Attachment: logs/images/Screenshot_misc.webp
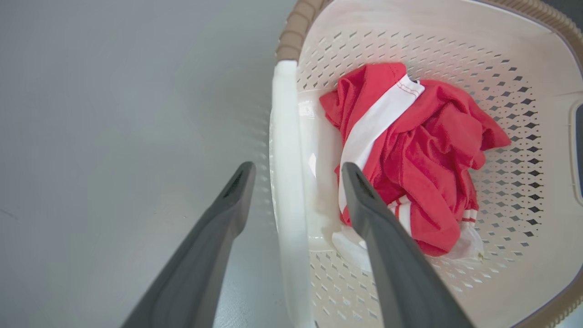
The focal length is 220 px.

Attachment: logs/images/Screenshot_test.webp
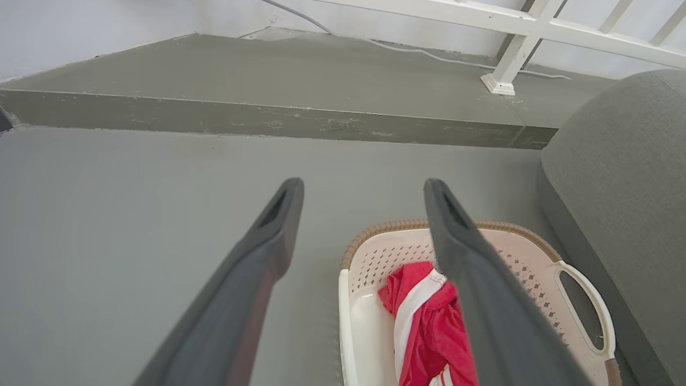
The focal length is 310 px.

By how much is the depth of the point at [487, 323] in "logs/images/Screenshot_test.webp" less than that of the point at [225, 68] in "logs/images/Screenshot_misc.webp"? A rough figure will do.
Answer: 0.16 m.
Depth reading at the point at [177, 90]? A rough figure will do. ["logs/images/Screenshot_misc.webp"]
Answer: Around 0.21 m.
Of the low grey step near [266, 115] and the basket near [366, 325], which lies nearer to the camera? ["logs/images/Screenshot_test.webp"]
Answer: The basket.
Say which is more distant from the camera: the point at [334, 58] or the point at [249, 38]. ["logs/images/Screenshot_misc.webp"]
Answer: The point at [249, 38].
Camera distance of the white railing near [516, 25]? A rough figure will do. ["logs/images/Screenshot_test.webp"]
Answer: Around 0.61 m.
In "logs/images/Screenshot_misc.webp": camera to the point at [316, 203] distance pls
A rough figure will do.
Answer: Around 0.22 m.
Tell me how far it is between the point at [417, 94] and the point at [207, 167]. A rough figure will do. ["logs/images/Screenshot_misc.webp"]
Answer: Around 0.21 m.
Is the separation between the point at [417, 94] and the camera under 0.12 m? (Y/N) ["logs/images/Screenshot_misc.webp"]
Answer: N.
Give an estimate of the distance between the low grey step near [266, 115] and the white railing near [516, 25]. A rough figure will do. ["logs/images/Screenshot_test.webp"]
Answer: Around 0.55 m.
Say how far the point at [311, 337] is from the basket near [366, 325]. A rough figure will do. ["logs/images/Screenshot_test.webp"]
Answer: Around 0.07 m.
